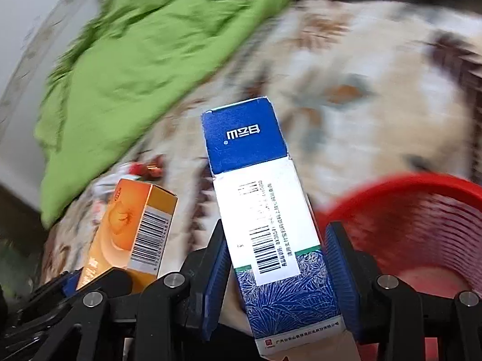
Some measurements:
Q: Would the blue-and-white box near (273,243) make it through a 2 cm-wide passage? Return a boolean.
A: False
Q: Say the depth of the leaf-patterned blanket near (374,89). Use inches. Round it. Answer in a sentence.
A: The estimated depth of the leaf-patterned blanket near (374,89) from the camera is 12 in.
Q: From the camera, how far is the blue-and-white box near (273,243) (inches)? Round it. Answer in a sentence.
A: The depth of the blue-and-white box near (273,243) is 4 in.
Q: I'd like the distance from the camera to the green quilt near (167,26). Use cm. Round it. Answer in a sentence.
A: From the viewpoint of this photo, the green quilt near (167,26) is 73 cm away.
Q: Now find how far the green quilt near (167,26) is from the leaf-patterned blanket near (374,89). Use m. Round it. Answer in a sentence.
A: The leaf-patterned blanket near (374,89) and the green quilt near (167,26) are 0.69 m apart.
